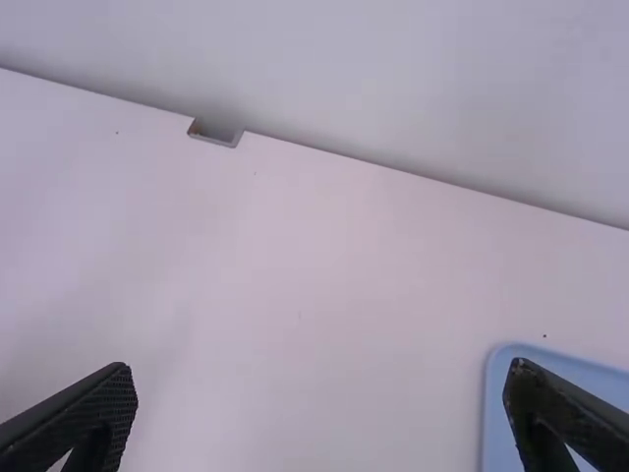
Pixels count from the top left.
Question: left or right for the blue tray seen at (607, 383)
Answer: right

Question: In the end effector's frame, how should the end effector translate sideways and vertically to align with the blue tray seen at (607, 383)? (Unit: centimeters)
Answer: right by 28.3; down by 21.4

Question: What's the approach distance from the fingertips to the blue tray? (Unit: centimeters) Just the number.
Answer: 20.5

